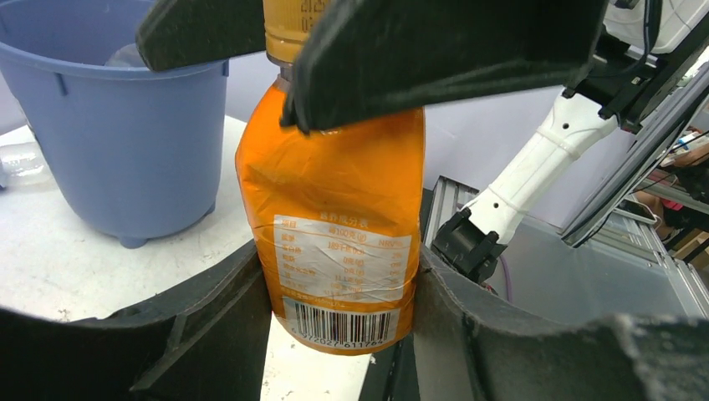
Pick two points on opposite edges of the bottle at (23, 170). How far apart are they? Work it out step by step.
Real span: about 6.0 cm
Edges: (20, 144), (26, 185)
Span in pixels = sqrt((26 - 20)^2 + (185 - 144)^2) = 41 px
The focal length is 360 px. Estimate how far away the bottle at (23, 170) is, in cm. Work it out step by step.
Distance = focal length * real span / span in pixels = 360 * 6.0 / 41 = 52.7 cm
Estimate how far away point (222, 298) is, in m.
0.088
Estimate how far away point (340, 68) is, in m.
0.061
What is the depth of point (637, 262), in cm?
76.6
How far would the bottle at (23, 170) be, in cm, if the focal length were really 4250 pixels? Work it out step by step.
Distance = focal length * real span / span in pixels = 4250 * 6.0 / 41 = 622.0 cm
